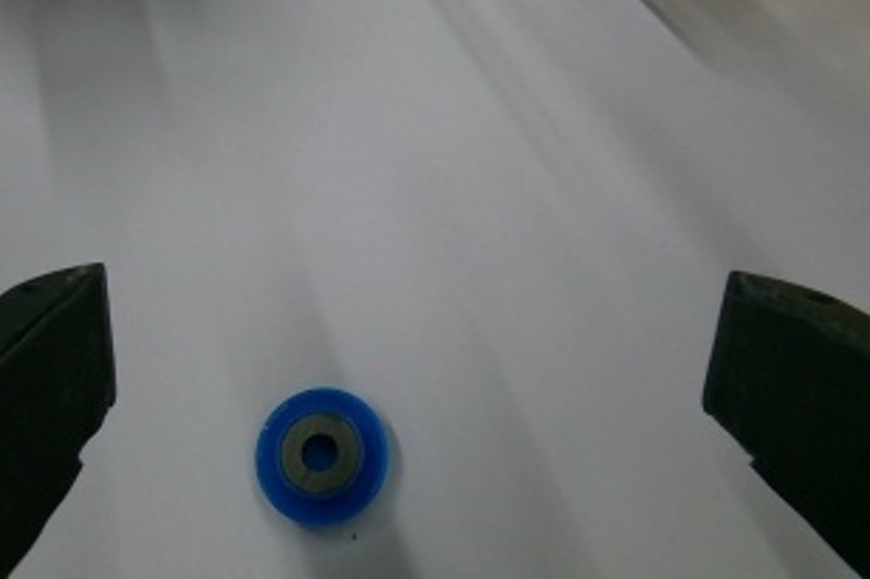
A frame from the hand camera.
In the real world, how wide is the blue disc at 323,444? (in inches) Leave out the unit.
1.2

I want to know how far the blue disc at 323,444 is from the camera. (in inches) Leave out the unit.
5.5

